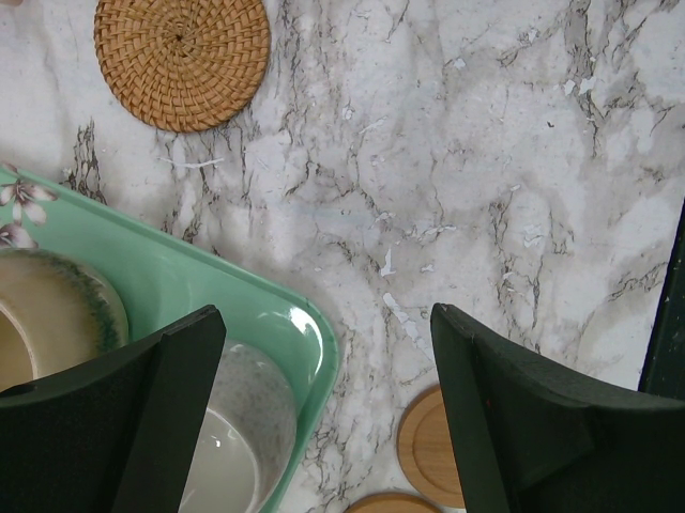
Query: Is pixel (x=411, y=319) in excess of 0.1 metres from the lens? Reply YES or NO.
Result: YES
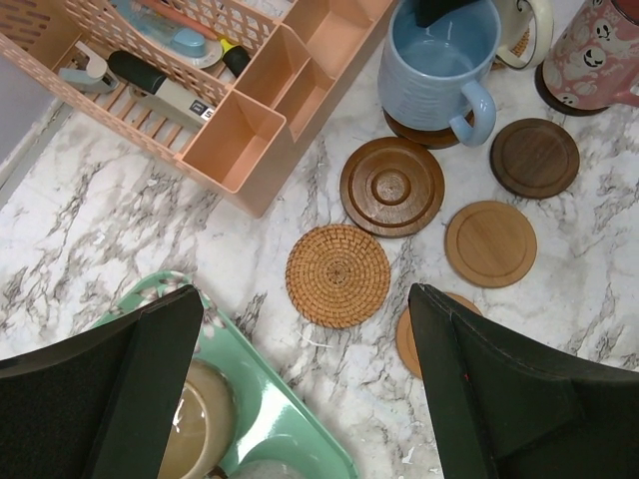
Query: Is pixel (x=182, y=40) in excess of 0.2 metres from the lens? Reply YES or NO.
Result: YES
